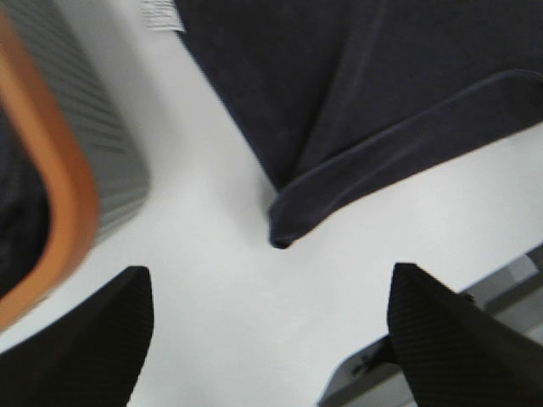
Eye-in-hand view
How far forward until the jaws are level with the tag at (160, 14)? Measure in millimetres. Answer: about 281 millimetres
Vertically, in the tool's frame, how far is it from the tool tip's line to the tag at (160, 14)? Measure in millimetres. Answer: up: 80 millimetres
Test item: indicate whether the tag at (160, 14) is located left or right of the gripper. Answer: left
